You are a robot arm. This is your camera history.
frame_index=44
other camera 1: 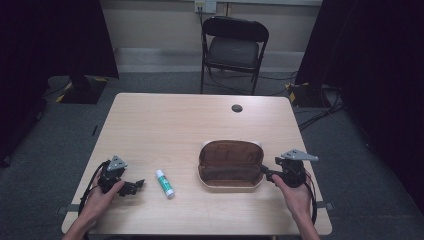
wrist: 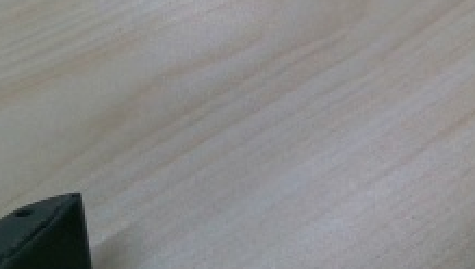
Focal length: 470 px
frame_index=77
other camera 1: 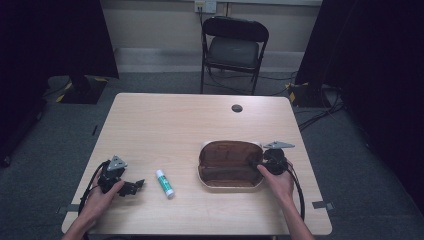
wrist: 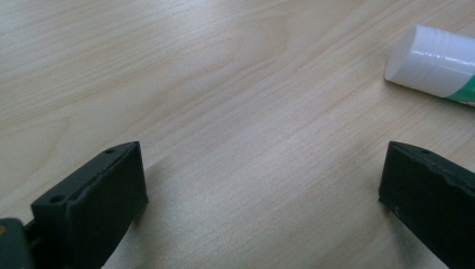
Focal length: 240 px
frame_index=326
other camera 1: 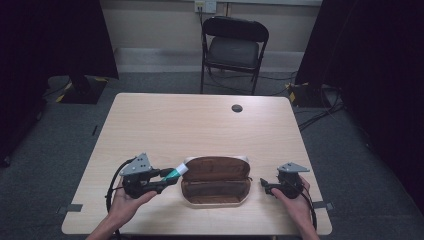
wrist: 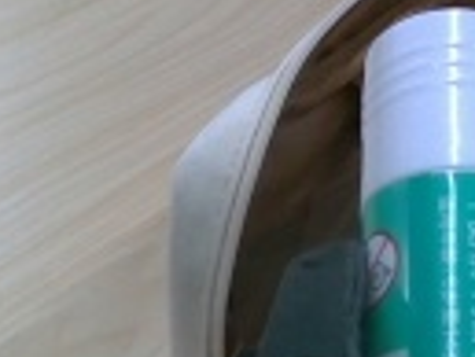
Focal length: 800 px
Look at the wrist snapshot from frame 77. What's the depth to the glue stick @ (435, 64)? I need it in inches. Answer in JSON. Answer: {"answer_in": 4.0}
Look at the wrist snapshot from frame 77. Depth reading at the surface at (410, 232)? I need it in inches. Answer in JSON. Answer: {"answer_in": 3.5}
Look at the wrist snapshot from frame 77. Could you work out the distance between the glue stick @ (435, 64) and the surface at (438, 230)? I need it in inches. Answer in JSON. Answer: {"answer_in": 2.9}
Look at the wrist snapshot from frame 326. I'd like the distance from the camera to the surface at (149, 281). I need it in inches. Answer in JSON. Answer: {"answer_in": 11.1}
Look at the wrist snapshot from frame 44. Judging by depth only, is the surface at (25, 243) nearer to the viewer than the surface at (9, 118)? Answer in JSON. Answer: {"answer": true}
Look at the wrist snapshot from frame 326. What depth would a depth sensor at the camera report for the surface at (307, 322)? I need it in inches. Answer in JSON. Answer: {"answer_in": 3.2}
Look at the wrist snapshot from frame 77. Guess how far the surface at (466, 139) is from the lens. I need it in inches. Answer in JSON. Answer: {"answer_in": 4.2}
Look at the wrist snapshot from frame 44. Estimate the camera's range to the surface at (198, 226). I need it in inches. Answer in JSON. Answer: {"answer_in": 4.0}
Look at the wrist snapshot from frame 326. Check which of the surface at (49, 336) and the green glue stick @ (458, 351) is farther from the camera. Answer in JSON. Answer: {"answer": "surface at (49, 336)"}
